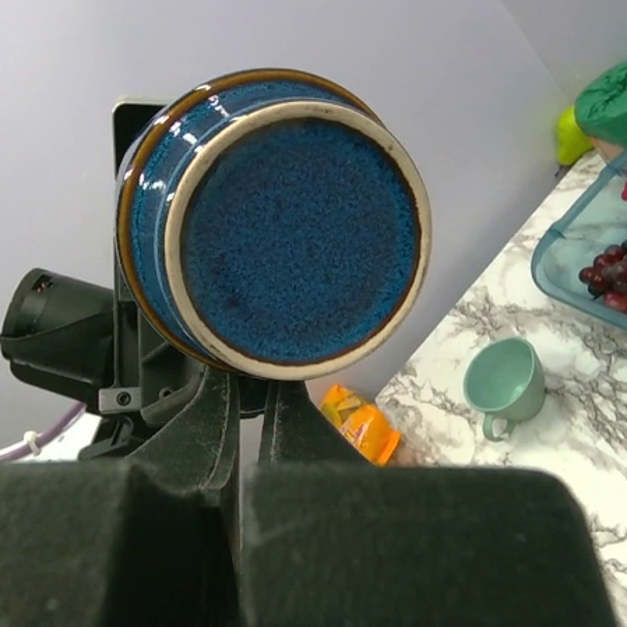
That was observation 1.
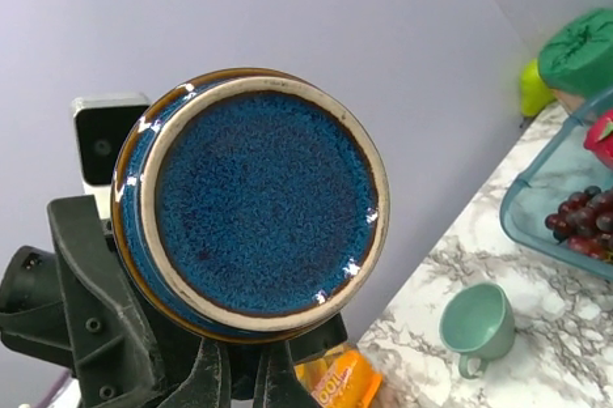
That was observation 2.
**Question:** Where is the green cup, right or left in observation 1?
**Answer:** right

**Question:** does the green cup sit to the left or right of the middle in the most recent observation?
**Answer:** right

